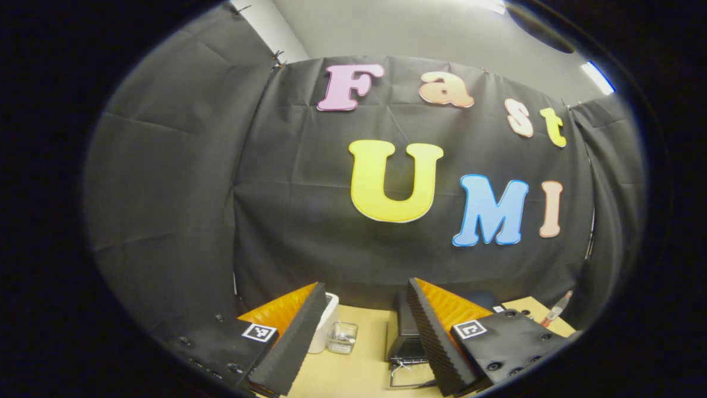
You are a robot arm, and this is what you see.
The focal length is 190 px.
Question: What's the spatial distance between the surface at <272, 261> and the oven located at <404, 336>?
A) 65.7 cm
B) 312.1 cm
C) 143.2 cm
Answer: A

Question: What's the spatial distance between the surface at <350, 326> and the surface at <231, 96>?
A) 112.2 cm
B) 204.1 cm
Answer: A

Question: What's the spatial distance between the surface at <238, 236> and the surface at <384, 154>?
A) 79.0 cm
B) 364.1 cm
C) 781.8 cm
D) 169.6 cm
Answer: A

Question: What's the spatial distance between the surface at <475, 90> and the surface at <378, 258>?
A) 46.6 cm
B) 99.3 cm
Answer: B

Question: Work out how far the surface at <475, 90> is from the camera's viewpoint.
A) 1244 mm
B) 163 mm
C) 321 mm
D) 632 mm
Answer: D

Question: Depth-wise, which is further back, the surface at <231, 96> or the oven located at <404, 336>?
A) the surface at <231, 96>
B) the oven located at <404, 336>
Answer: A

